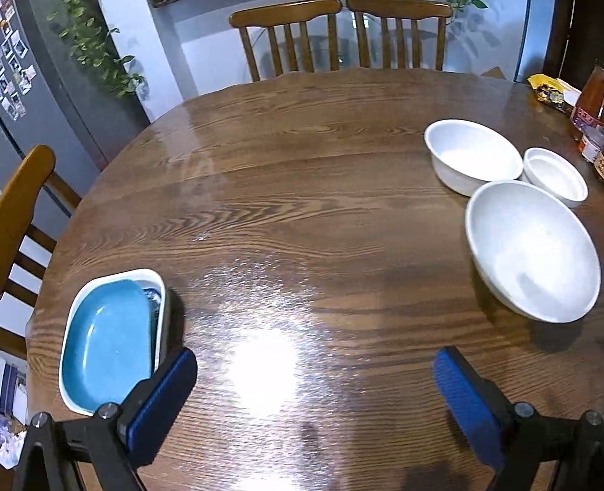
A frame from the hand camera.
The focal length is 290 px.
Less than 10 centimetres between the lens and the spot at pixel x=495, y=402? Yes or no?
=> Yes.
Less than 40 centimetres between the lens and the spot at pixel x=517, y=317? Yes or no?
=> Yes.
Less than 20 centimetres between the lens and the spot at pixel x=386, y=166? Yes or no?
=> No.
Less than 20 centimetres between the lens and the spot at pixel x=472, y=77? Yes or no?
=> No.
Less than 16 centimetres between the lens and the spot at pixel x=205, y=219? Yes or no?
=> No.
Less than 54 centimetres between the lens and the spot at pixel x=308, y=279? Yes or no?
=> Yes.
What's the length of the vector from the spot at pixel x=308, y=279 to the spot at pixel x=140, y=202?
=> 27.7 centimetres.
